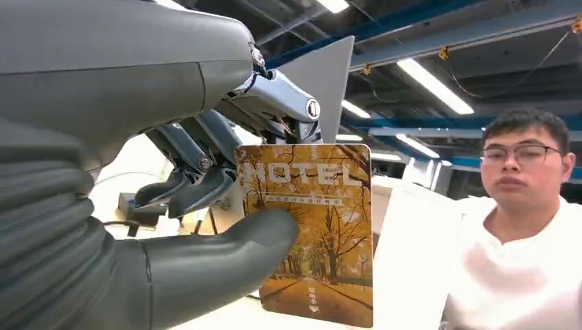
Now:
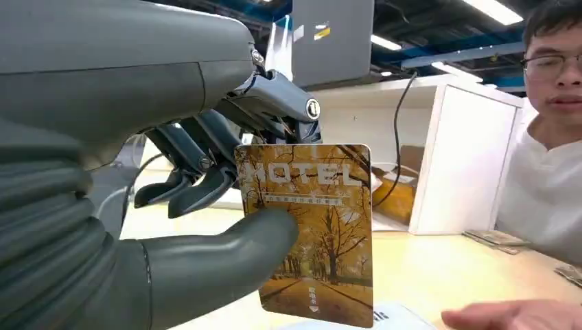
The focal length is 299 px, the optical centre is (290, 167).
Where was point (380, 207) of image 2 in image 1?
hidden
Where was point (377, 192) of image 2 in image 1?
hidden
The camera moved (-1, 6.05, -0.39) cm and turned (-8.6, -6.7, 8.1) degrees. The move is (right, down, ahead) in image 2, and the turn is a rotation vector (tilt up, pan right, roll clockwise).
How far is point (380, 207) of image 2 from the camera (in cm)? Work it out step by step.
In image 1: hidden, so can't triangulate
Estimated depth ≈ 56.1 cm
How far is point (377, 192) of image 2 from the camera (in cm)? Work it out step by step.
In image 1: hidden, so can't triangulate
Estimated depth ≈ 57.2 cm
